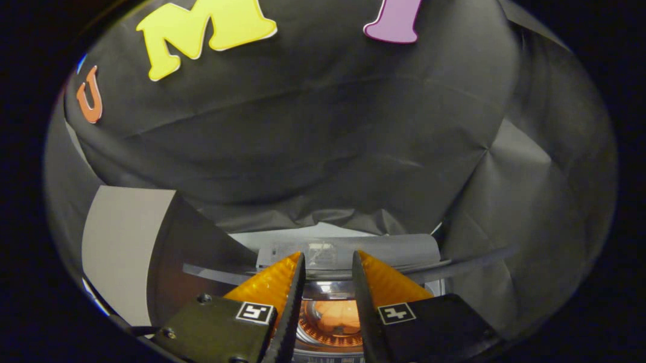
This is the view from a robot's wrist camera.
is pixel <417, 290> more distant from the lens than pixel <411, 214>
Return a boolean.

False

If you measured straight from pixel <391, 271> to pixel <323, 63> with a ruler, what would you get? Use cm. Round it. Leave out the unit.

44

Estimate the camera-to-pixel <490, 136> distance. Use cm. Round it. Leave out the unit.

37

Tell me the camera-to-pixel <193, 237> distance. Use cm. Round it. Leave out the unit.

23

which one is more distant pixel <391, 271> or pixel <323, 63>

pixel <323, 63>

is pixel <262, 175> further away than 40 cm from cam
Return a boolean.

True

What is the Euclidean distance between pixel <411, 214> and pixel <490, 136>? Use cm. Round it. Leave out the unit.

52

